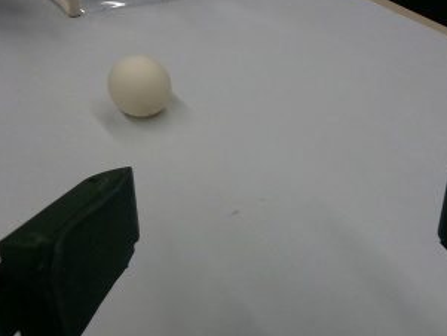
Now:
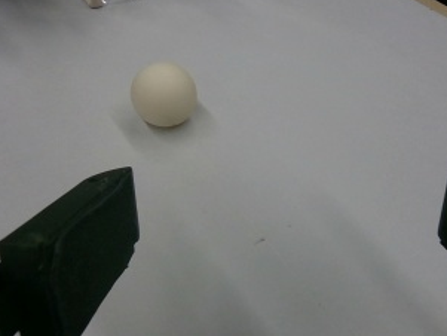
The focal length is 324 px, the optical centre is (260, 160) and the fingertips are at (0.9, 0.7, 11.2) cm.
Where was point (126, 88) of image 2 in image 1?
[103, 81]
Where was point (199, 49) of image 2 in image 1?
[175, 51]
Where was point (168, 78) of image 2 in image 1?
[144, 70]
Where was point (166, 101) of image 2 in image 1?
[141, 90]
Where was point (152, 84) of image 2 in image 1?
[128, 75]
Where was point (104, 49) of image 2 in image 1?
[83, 52]
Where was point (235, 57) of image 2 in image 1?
[210, 56]
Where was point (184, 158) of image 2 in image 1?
[161, 144]
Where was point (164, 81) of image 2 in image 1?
[139, 72]
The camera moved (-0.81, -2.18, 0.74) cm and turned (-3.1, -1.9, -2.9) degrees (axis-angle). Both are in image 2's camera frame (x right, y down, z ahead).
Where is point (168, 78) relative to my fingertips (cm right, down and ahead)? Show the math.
Same point in image 1: (144, 70)
Lens distortion: small
Corrected for the turn = (144, 70) rotated by (3.1, 1.9, 2.9) degrees = (159, 46)
Disparity in y = 46 - 78 = -32 px
Pixels from centre = 46 - 160 = -114 px
Depth = (focal length × move down - pixels from centre × move ahead) / disparity = (324 × (-2.18) - (-114) × 0.74) / (-32) = (-706.32 - (-84.36)) / (-32) = -621.96 / (-32) = 19.4 cm
Right of the camera = (x - centre x) × depth / focal length = (168 - 260) × 19.4 / 324 = -5.5 cm
Down from the camera = (y - centre y) × depth / focal length = (78 - 160) × 19.4 / 324 = -4.9 cm
From the fingertips = (right, down, depth) - fingertips = (-5.5, -4.9, 19.4) - (0.9, 0.7, 11.2) = (-6.4, -5.6, 8.2) cm
Between the fingers? no
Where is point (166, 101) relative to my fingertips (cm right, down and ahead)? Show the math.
Same point in image 1: (141, 90)
Lens distortion: small
Corrected for the turn = (141, 90) rotated by (3.1, 1.9, 2.9) degrees = (156, 67)
Disparity in y = 67 - 101 = -34 px
Pixels from centre = 67 - 160 = -93 px
Depth = (focal length × move down - pixels from centre × move ahead) / disparity = (324 × (-2.18) - (-93) × 0.74) / (-34) = (-706.32 - (-68.82)) / (-34) = -637.5 / (-34) = 18.8 cm
Right of the camera = (x - centre x) × depth / focal length = (166 - 260) × 18.8 / 324 = -5.5 cm
Down from the camera = (y - centre y) × depth / focal length = (101 - 160) × 18.8 / 324 = -3.4 cm
From the fingertips = (right, down, depth) - fingertips = (-5.5, -3.4, 18.8) - (0.9, 0.7, 11.2) = (-6.4, -4.1, 7.6) cm
Between the fingers? no
